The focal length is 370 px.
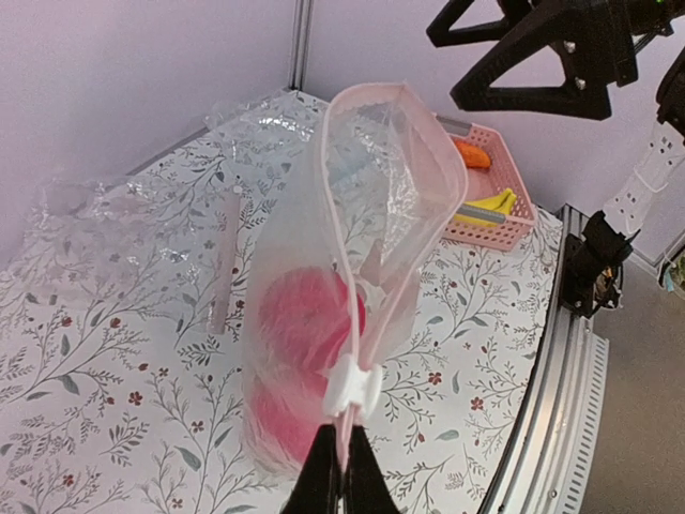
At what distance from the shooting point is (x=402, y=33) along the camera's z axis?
68.5 centimetres

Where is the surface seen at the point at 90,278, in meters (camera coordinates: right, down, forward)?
(-0.343, 0.037, 0.423)

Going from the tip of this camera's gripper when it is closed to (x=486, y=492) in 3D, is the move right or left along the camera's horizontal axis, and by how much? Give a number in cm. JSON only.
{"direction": "right", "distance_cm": 16.3}

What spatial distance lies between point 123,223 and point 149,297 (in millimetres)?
151

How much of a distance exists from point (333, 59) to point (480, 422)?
0.822 metres

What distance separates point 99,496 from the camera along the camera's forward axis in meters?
0.259

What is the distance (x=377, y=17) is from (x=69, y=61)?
61.6cm

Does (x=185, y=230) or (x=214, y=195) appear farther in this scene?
(x=214, y=195)

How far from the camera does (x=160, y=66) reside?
528 millimetres

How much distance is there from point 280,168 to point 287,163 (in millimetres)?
19

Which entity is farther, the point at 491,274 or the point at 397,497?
the point at 491,274

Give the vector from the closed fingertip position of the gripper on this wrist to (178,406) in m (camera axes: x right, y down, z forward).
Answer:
(-0.174, 0.114, 0.251)

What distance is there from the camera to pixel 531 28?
0.121 meters

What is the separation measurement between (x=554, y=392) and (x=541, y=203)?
0.490 metres

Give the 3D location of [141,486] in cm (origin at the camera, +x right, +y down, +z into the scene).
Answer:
(-19.9, 23.7, 27.9)

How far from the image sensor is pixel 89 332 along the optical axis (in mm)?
375

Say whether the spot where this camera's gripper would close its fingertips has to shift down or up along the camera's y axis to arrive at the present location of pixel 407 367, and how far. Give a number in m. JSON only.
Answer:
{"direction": "down", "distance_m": 0.087}

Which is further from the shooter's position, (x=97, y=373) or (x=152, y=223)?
(x=152, y=223)

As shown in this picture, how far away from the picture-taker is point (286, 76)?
85.6cm

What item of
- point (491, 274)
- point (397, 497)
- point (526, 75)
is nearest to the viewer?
point (397, 497)

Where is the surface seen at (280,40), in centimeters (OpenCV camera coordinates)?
(-13.9, -50.4, 76.1)

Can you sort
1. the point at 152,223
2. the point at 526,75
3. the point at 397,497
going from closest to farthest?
1. the point at 397,497
2. the point at 152,223
3. the point at 526,75

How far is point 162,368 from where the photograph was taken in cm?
36.8

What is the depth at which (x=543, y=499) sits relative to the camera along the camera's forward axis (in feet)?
1.037

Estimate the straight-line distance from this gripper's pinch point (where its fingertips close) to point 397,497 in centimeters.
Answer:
30.5

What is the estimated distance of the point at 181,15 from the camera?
19.65 inches

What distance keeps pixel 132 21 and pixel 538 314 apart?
78.0 centimetres
